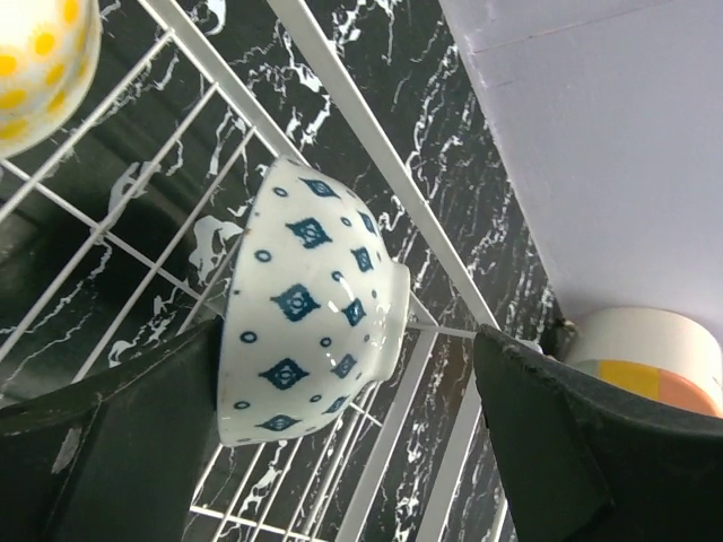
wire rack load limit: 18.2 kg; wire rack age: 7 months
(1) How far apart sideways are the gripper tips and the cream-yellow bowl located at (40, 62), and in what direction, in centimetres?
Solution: left by 8.4 cm
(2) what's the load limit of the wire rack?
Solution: the wire rack's load limit is 18.2 kg.
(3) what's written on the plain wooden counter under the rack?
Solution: it's not plain wood, it's dark with white marbled veins, and i see no writing on it
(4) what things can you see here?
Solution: patterned bowls, a wire rack, a dark marbled surface, a round striped item, gripper fingers
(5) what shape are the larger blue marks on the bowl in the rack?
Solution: diamond-like
